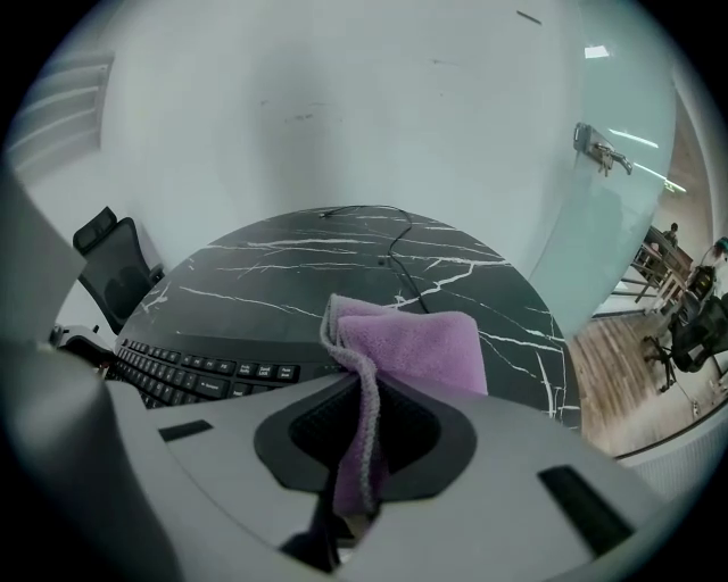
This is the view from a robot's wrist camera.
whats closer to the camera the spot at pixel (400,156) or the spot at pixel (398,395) The spot at pixel (398,395)
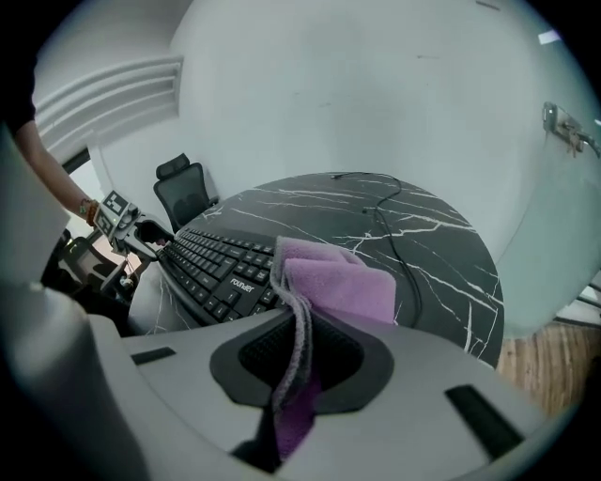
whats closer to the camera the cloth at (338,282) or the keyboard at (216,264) The cloth
